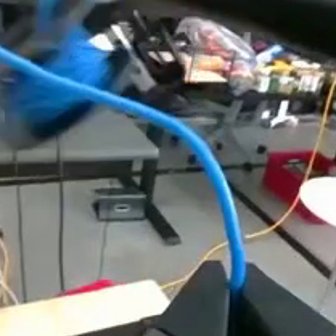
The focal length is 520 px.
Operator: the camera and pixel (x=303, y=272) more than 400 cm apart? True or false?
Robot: false
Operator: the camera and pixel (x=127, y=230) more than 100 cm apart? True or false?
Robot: true
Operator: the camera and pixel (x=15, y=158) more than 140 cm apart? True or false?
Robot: false
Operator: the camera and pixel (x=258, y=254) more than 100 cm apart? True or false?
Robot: true
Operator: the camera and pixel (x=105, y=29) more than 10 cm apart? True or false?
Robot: true
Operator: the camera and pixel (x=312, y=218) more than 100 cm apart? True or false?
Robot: true
